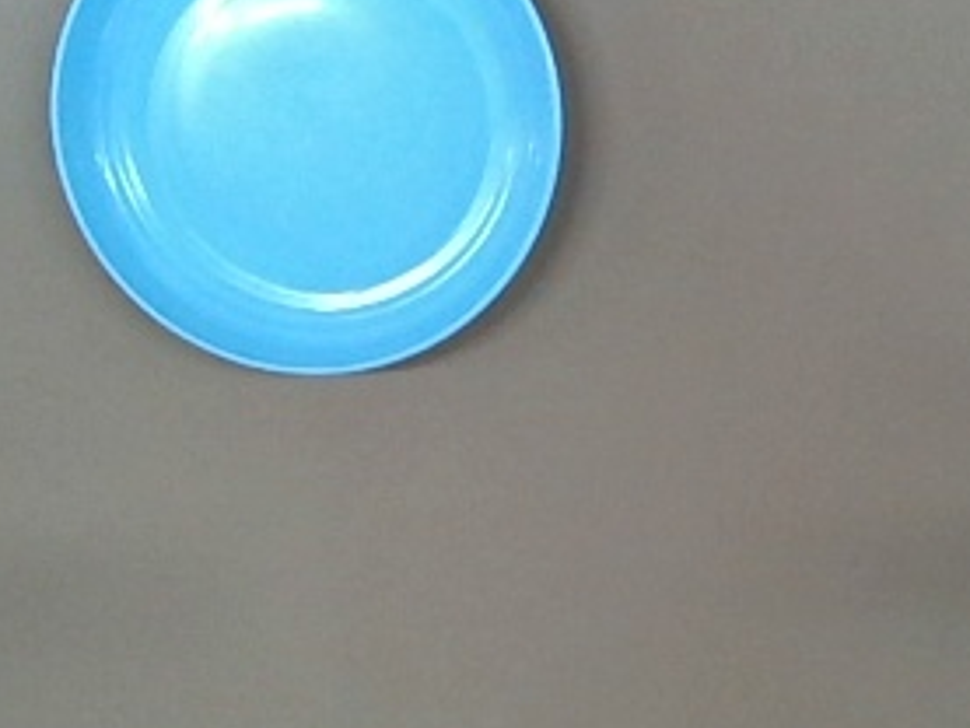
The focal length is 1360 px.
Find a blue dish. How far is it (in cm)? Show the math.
Position in the image: (306, 117)
Edges: (50, 117), (565, 117)
Span in the image = 565 - 50 = 515 px
Actual span: about 20.3 cm
Depth = focal length * actual span / span in the image = 1360 * 20.3 / 515 = 53.6 cm
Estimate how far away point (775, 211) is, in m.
0.552
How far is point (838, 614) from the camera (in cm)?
58.2
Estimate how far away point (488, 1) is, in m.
0.529
